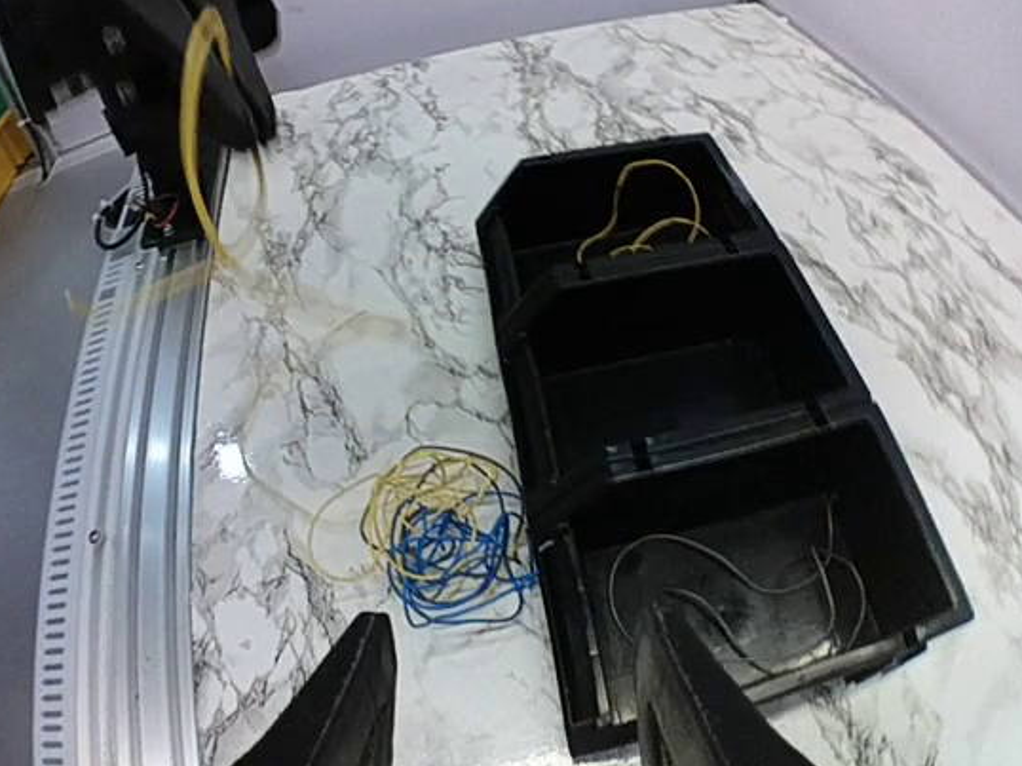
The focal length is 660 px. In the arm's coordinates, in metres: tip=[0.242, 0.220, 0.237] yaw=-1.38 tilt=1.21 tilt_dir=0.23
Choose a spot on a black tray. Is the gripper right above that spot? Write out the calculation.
Black tray: at (751, 500)
Where the gripper would land: (562, 748)
Gap right in the image ~ 0.105 m
Gap up in the image ~ 0.119 m
Image right, in the arm's axes = (cos(yaw), sin(yaw)) = (cos(-1.38), sin(-1.38)) = (0.190, -0.982)
Image up, in the arm's axes = (-sin(yaw), cos(yaw)) = (0.982, 0.190)
Move = gap right * image right + gap up * image up = 0.105 * (0.190, -0.982) + 0.119 * (0.982, 0.190) = (0.137, -0.080) m
New position = tip + move = (0.242, 0.220) + (0.137, -0.080) = (0.379, 0.140) m
Length of the move = sqrt(0.137**2 + (-0.080)**2) = 0.159 m
Lined up (within 0.02 m)? 0.159 >= 0.02, so no
